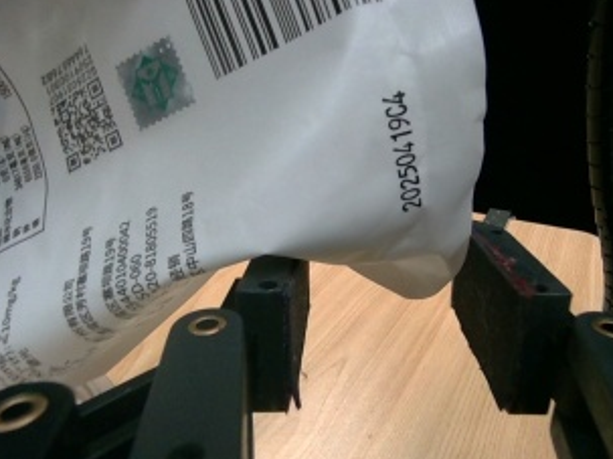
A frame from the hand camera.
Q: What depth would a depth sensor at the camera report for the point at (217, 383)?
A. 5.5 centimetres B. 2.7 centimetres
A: A. 5.5 centimetres
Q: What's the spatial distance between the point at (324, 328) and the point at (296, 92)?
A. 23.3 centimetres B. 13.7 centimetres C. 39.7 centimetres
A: A. 23.3 centimetres
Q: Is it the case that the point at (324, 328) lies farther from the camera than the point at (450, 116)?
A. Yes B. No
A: A. Yes
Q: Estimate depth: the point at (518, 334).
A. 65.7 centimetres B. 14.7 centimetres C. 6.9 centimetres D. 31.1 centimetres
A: C. 6.9 centimetres
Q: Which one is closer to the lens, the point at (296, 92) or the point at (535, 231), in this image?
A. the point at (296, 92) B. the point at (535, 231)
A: A. the point at (296, 92)
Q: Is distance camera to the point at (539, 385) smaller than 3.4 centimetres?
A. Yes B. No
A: B. No
